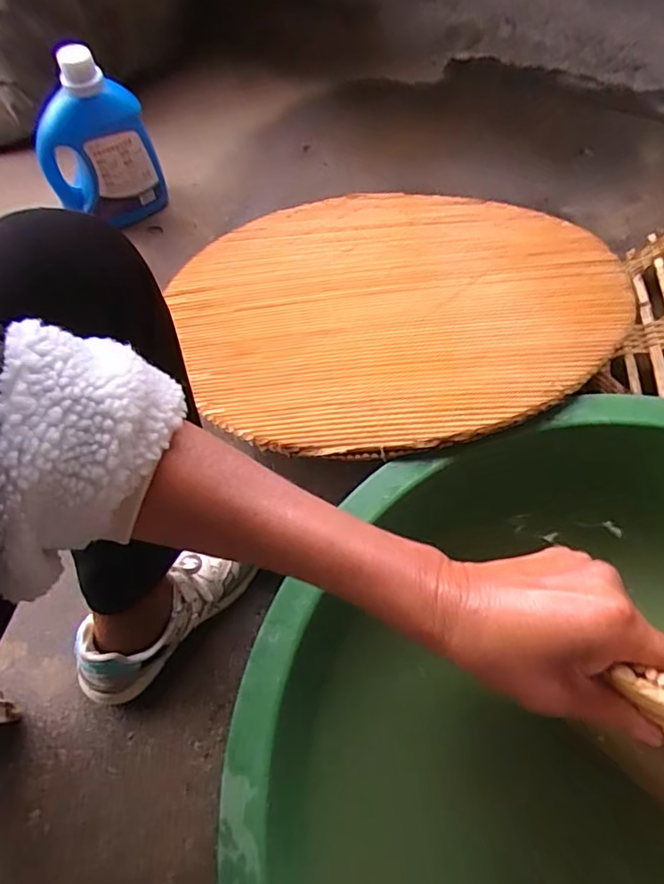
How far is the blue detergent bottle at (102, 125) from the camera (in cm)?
97.6
